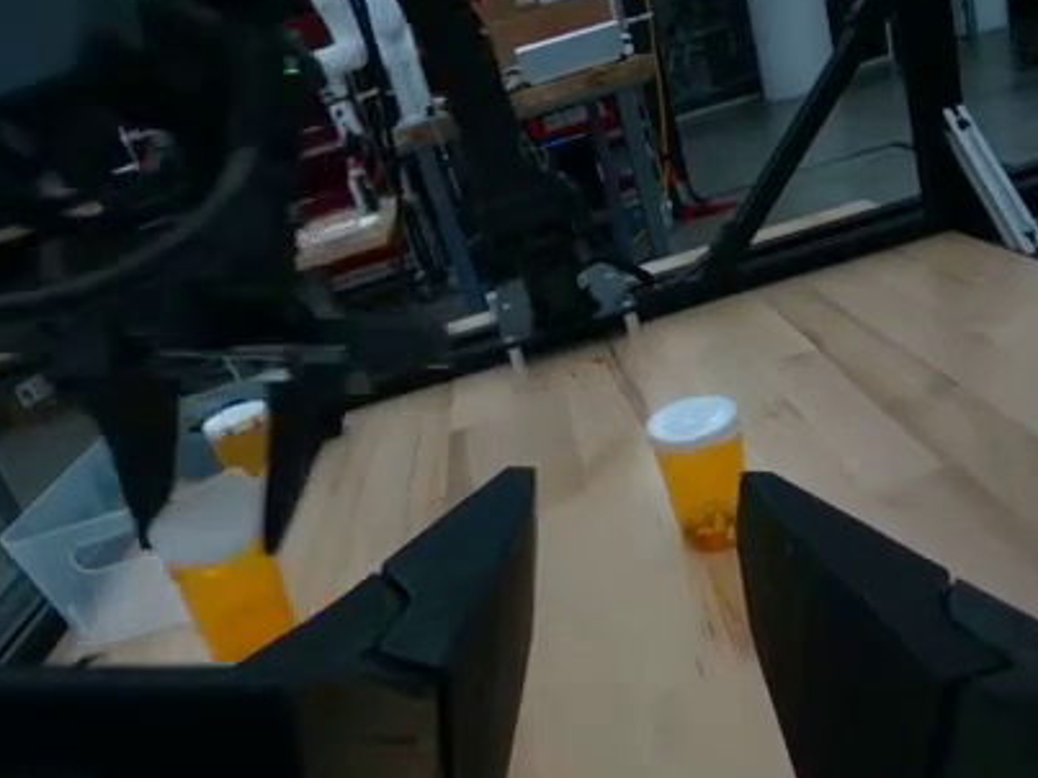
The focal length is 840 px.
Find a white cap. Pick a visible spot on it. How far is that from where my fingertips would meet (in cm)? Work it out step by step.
Where the fingertips would meet: pixel (655, 516), depth ≈ 11.0 cm
White cap: pixel (694, 423), depth ≈ 40.1 cm
Ahead = object depth - fingertip depth = 40.1 - 11.0 = 29.1 cm
Right of the fingertips ≈ 4.5 cm
Down from the fingertips ≈ 0.6 cm
Distance = √(ahead² + right² + down²) = √(29.1² + 4.5² + 0.6²) = 29.5 cm
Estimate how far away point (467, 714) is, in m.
0.068
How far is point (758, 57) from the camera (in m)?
5.204
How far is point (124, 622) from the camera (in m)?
0.493
